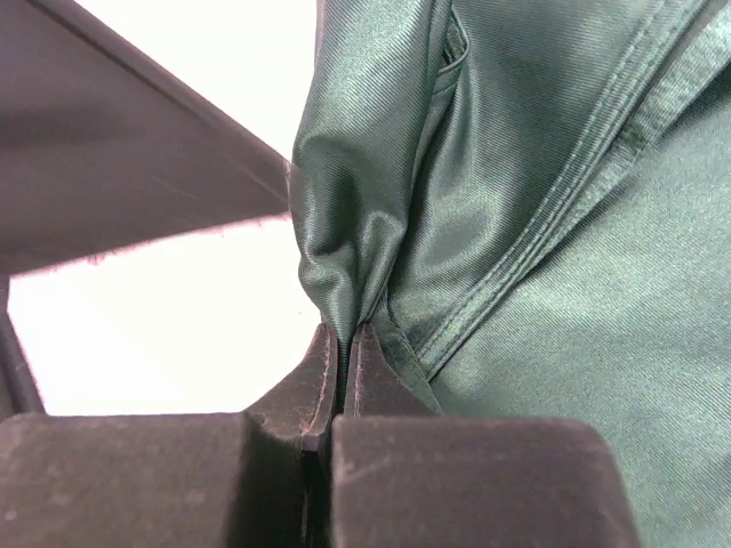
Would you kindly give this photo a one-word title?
Fabric
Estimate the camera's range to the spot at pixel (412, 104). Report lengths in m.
approximately 0.121 metres
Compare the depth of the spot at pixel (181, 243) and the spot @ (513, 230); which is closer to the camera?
the spot @ (513, 230)
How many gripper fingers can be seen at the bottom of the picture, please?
There are two gripper fingers.
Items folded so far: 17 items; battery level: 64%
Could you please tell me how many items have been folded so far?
So far, 17 items have been folded.
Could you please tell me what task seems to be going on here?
Gripping or handling green fabric
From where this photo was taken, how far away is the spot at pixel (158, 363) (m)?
approximately 0.212 metres
